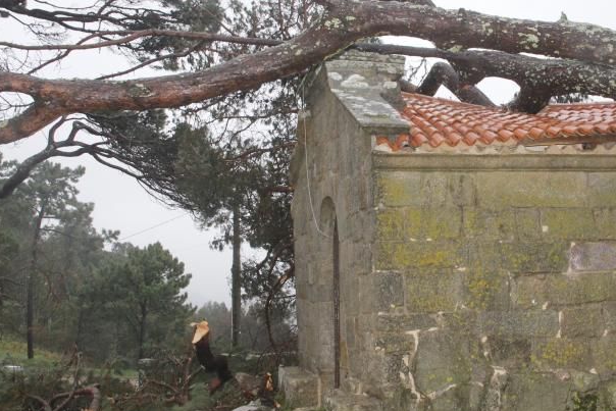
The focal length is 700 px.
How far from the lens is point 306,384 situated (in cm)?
835

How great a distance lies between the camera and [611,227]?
20.6 ft

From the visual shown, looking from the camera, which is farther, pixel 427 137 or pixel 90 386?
pixel 90 386

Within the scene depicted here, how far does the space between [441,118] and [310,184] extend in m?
2.43

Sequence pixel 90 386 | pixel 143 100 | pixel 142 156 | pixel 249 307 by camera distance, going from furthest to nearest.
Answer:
pixel 249 307 > pixel 142 156 > pixel 90 386 > pixel 143 100

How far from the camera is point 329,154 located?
7784mm

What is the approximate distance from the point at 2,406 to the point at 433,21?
279 inches

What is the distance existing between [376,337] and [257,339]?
16358 mm

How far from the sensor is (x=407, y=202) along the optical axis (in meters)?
6.06

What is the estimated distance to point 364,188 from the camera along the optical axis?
6.29m

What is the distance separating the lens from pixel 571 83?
22.4ft

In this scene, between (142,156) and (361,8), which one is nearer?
(361,8)

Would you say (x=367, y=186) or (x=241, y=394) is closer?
(x=367, y=186)

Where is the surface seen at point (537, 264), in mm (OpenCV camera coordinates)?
(2053, 530, 6139)

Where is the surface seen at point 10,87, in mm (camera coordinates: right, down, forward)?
(-2058, -827, 5117)

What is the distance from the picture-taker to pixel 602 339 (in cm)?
617

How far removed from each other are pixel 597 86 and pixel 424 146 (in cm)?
189

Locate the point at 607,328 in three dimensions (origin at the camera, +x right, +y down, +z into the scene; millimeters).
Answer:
(2710, 1121, 6181)

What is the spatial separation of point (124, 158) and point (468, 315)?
8.87 metres

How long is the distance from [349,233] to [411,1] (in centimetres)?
305

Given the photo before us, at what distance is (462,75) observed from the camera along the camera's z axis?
1050 cm

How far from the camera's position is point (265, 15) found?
43.1ft

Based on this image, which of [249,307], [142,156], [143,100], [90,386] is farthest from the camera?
[249,307]
